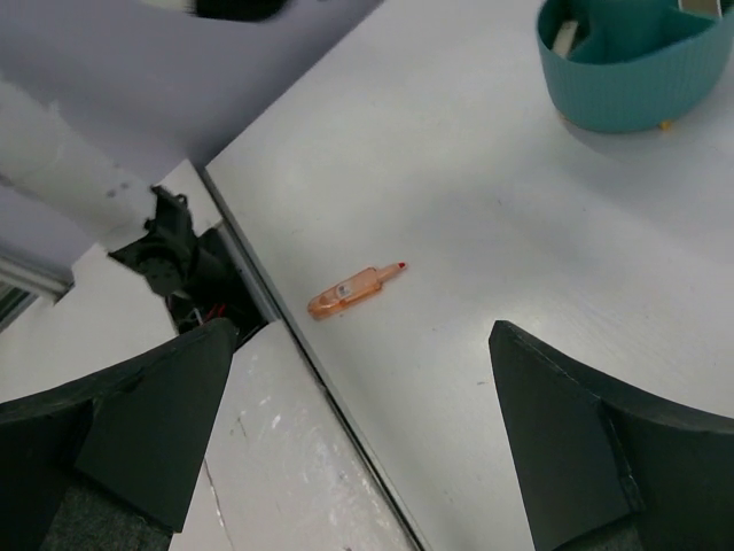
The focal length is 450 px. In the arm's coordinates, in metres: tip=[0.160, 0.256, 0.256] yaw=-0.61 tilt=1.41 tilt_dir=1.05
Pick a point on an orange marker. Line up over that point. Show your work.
Orange marker: at (365, 284)
Going straight down, the gripper lands at: (519, 442)
Gap right in the picture ~ -0.126 m
Gap up in the picture ~ 0.158 m
Picture right, in the arm's axes = (cos(yaw), sin(yaw)) = (cos(-0.61), sin(-0.61)) = (0.820, -0.573)
Picture up, in the arm's axes = (-sin(yaw), cos(yaw)) = (0.573, 0.820)
Move = gap right * picture right + gap up * picture up = -0.126 * (0.820, -0.573) + 0.158 * (0.573, 0.820) = (-0.013, 0.202) m
New position = tip + move = (0.160, 0.256) + (-0.013, 0.202) = (0.147, 0.458) m
Distance to move = sqrt((-0.013)**2 + 0.202**2) = 0.202 m
Lined up already (within 0.02 m)? 0.202 >= 0.02, so no
